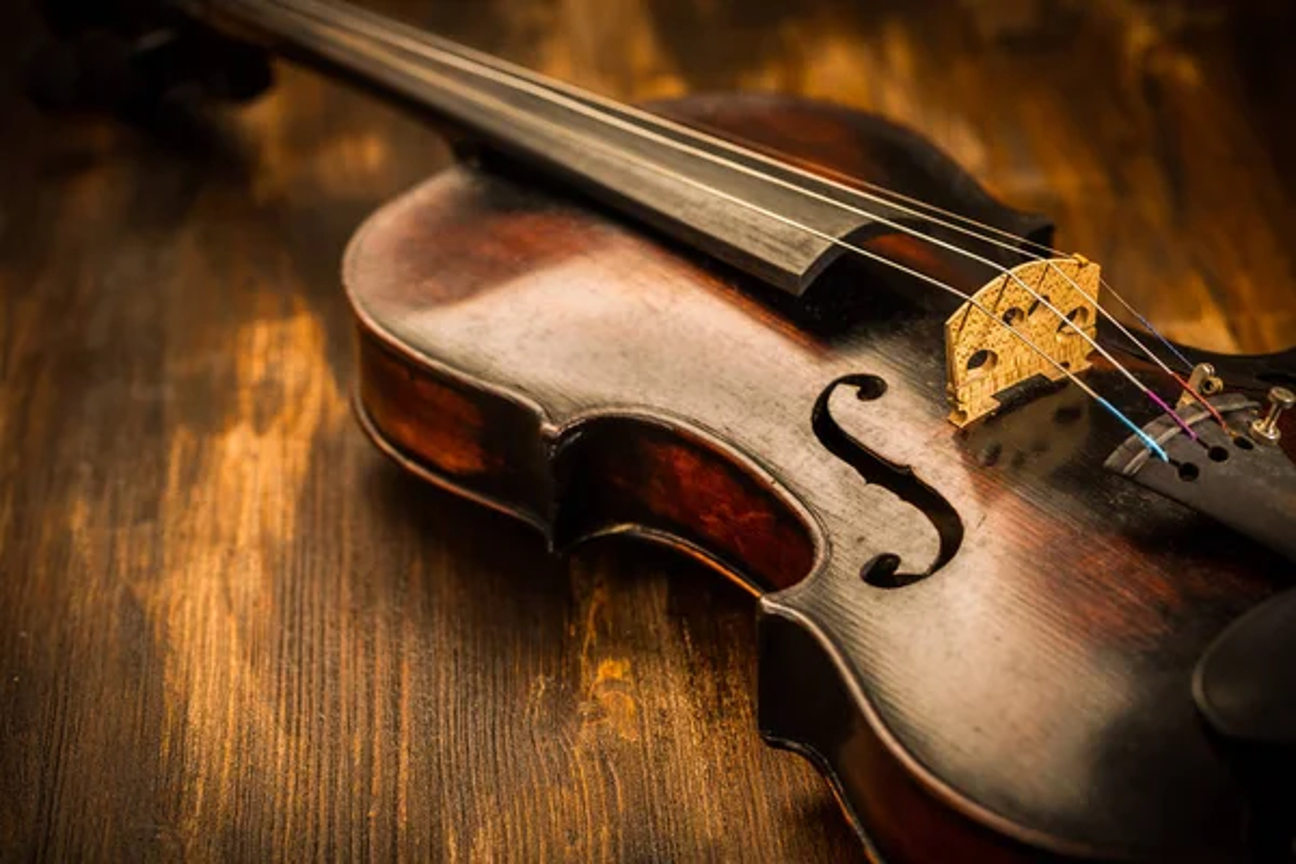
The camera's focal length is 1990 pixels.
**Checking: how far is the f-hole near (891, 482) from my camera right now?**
42.7 centimetres or so.

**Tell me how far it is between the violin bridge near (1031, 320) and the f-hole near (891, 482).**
It's about 4.7 centimetres.

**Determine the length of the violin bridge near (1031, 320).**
4.2 centimetres end to end.

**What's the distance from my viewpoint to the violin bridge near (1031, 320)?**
Looks like 43.3 centimetres.

